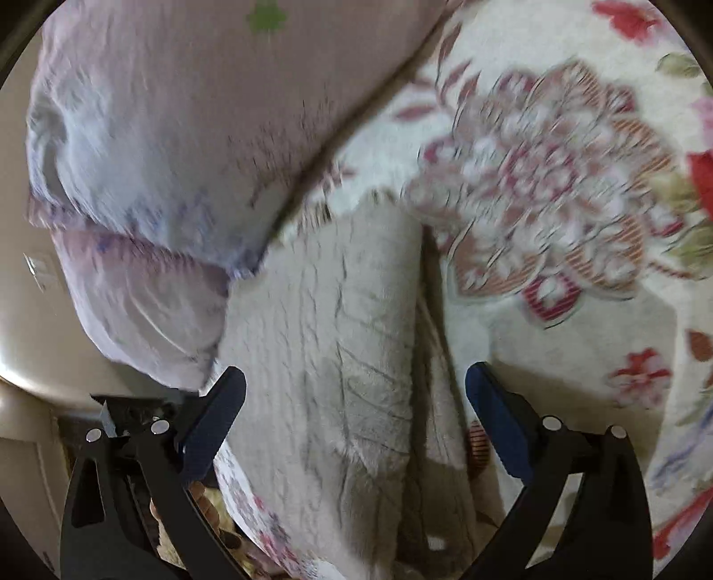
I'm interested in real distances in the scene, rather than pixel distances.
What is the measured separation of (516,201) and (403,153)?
7.6 centimetres

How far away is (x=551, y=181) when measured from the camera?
81 mm

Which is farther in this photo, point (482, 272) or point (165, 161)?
point (165, 161)

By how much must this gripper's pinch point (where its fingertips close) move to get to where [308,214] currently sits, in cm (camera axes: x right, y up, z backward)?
(-4.1, 10.2, -8.6)

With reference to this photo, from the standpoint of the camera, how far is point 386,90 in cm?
15.3

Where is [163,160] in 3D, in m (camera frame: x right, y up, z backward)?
(-0.156, 0.108, -0.159)

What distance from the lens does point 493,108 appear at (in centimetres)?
9.9

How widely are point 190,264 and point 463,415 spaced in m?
0.336

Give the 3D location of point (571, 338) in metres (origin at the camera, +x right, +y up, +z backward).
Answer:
(0.078, -0.016, -0.076)

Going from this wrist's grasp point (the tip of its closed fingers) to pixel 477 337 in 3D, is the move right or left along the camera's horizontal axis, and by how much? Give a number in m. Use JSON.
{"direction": "right", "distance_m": 0.049}

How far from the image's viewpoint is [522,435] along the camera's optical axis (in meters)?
0.064

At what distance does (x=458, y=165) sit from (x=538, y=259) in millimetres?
60

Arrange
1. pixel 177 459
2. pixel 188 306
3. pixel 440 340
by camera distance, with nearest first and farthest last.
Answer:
pixel 177 459 < pixel 440 340 < pixel 188 306

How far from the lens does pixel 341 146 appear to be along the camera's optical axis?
0.609ft

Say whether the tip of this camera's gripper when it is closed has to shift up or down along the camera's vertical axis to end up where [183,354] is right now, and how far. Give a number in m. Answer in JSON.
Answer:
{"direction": "down", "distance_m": 0.068}

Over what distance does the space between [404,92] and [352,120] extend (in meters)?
0.047

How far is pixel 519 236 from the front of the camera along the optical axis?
0.309 ft

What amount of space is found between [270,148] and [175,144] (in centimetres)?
7.8

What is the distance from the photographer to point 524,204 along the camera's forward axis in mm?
92

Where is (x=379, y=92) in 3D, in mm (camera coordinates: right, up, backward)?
(16, 144, -155)

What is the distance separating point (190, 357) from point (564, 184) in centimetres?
54.2

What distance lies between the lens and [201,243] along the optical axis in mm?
255

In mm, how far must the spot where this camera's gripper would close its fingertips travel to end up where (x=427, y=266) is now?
60

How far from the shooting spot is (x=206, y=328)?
372 millimetres

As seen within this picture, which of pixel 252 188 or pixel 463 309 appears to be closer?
pixel 463 309

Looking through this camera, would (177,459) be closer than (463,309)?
Yes

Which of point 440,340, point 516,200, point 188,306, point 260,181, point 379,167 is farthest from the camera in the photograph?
point 188,306
